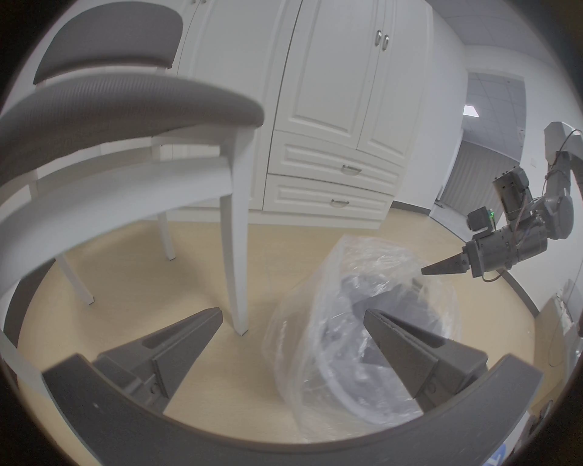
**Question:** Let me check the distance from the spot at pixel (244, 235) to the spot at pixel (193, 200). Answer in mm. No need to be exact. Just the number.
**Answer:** 88

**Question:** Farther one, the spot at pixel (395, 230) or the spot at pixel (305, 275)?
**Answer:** spot at pixel (395, 230)

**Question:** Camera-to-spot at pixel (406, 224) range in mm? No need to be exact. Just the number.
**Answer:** 1275

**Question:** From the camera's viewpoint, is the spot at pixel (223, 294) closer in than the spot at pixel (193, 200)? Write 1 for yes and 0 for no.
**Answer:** 0

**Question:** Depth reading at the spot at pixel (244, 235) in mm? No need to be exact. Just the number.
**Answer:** 199

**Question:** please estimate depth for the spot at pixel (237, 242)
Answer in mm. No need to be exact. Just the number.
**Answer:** 193

